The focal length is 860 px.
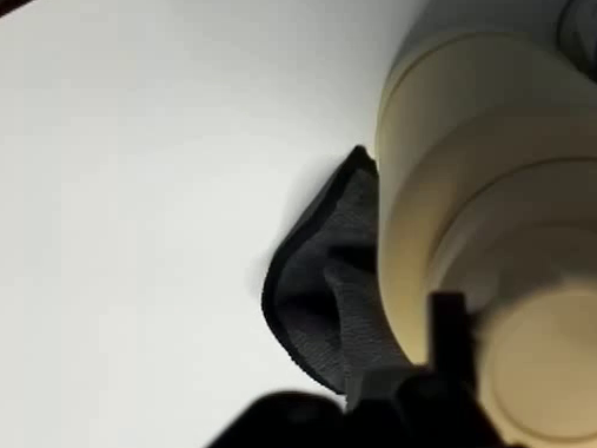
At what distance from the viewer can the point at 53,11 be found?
38.7 centimetres

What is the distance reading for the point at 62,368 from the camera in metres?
0.44

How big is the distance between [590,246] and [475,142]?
47 mm

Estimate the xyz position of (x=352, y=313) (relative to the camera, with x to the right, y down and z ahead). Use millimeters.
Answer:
(24, 38, 369)

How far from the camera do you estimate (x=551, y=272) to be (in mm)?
144

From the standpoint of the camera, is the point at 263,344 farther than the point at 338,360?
Yes

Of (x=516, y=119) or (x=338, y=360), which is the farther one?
(x=338, y=360)

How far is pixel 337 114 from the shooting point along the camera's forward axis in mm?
388

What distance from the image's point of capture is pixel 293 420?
0.12m

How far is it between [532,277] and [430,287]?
0.124ft

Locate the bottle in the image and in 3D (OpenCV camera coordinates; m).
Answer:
[518, 107], at (0.049, -0.026, 0.189)

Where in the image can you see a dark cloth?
(342, 277)

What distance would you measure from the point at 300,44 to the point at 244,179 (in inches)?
2.64

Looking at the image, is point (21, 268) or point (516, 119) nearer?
point (516, 119)

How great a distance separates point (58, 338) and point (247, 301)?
9.5 cm

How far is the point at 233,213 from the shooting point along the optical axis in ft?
1.34

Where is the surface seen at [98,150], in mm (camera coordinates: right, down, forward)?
(-89, -33, 405)

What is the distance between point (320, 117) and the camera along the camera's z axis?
390mm

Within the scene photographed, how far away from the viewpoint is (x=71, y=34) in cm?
39.0
